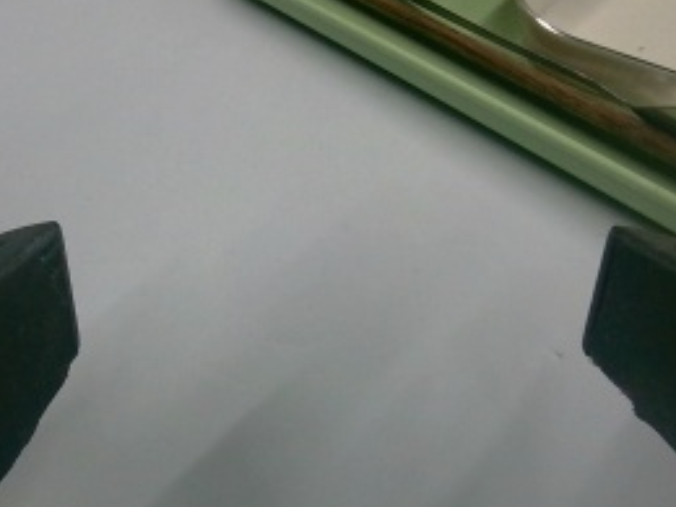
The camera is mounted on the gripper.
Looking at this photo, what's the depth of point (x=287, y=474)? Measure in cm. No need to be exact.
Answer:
12
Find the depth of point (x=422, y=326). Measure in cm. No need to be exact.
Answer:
14
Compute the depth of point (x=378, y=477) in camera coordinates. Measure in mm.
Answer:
117
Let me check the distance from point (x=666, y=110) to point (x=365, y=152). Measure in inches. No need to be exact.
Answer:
3
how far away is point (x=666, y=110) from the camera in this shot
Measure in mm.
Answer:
159
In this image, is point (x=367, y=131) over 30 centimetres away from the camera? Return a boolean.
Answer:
false
